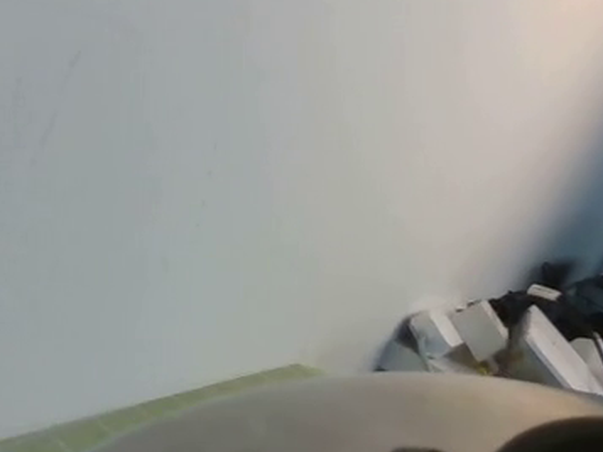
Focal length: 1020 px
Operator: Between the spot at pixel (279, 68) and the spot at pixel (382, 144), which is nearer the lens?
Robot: Going with the spot at pixel (279, 68).
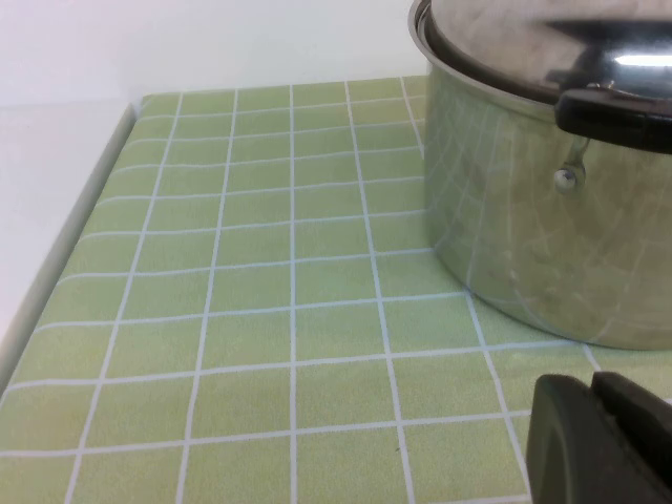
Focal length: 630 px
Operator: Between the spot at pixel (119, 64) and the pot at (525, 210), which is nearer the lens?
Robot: Going with the pot at (525, 210).
